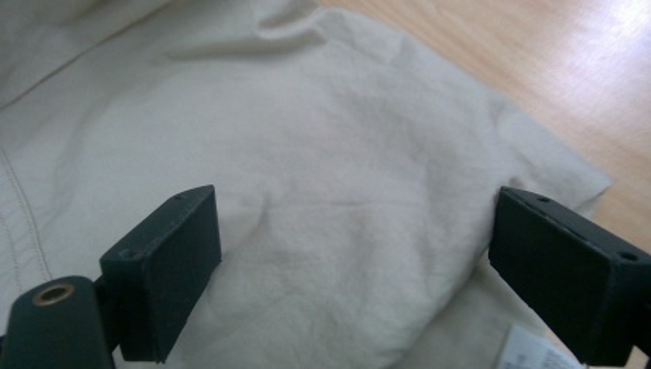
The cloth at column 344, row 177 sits 10.9 cm from the camera.
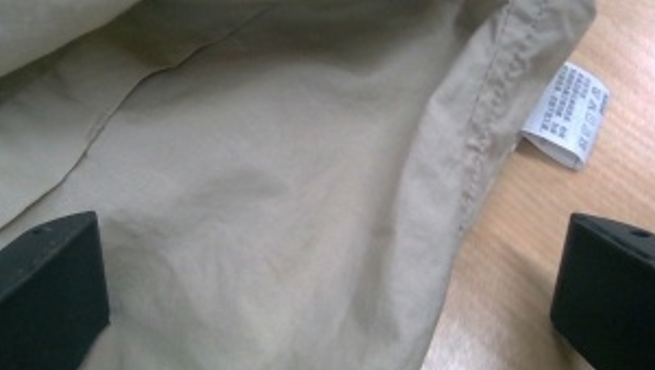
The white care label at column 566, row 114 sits 11.9 cm from the camera.
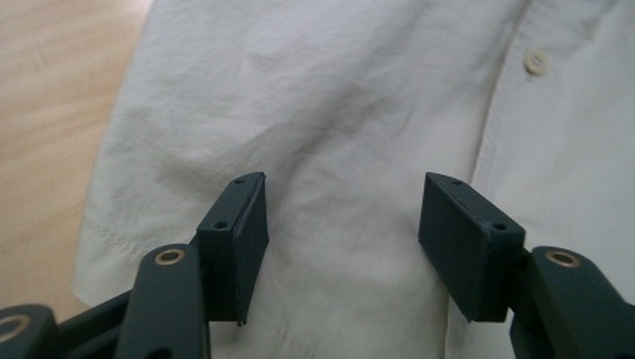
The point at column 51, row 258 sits 10.6 cm from the camera.
